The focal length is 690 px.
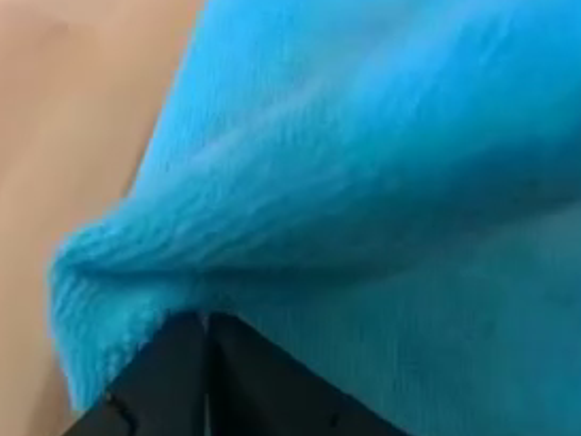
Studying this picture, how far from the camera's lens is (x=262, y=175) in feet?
0.352

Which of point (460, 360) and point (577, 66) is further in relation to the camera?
point (460, 360)

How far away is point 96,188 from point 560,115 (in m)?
0.108

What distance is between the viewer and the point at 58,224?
0.161 metres

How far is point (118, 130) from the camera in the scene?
0.619 feet

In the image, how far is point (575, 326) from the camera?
6.99 inches

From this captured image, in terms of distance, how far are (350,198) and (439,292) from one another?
7.3 cm

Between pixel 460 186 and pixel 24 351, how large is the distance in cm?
9.0

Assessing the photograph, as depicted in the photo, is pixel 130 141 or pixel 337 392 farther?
pixel 130 141

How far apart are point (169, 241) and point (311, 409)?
0.041m

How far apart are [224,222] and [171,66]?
0.405ft

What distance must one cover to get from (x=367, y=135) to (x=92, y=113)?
0.350 feet

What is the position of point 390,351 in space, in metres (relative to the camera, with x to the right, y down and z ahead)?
(0.021, 0.029, 0.158)

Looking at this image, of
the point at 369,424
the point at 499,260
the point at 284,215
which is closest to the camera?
the point at 369,424

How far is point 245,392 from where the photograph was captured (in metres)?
0.079

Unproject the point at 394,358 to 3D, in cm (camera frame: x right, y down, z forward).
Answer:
(2.2, 3.0, 15.7)

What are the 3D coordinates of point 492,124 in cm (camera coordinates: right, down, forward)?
(2.9, -1.4, 10.9)

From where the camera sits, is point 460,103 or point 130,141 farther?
point 130,141

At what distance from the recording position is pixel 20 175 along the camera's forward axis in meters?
0.168

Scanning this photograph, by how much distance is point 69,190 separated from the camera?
0.169 meters

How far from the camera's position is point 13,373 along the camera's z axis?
0.433 feet

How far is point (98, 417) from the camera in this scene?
0.067 metres

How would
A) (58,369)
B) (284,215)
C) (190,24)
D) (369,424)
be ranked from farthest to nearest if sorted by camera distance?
1. (190,24)
2. (58,369)
3. (284,215)
4. (369,424)
